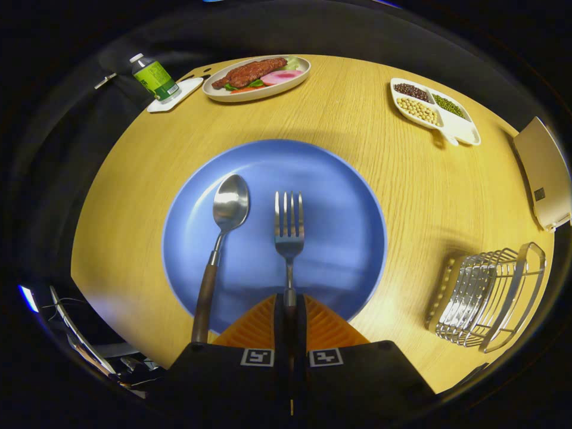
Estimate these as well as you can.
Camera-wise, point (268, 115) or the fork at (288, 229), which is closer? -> The fork at (288, 229).
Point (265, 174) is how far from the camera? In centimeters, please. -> 18.5 cm.
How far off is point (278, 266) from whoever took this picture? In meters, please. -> 0.157 m.
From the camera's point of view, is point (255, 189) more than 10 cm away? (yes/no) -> Yes.
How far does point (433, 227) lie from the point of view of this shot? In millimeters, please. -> 148 mm.
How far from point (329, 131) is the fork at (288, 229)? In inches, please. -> 5.6 in.
